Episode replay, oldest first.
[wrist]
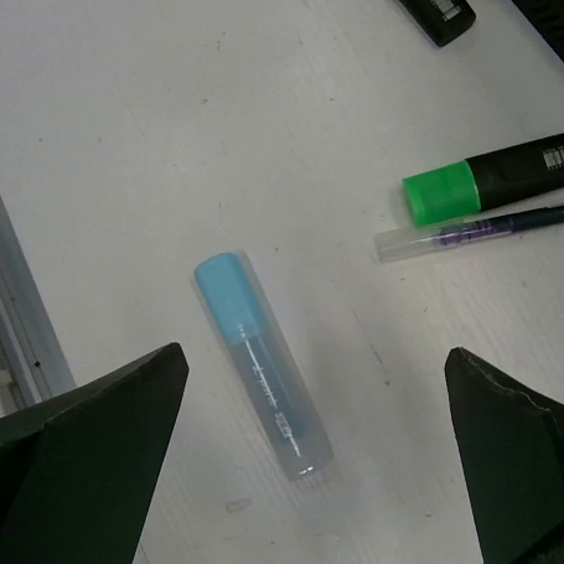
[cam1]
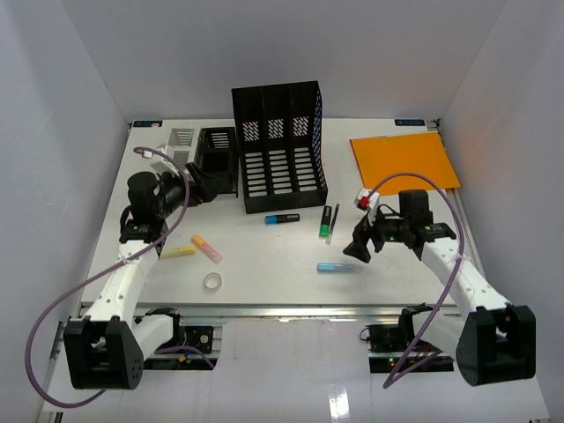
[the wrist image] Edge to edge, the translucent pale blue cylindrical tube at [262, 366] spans three centimetres.
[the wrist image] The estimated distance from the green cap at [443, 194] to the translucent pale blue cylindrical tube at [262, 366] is thirteen centimetres.
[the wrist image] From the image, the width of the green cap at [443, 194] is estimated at three centimetres.
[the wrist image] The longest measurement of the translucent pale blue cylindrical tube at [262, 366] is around twelve centimetres.
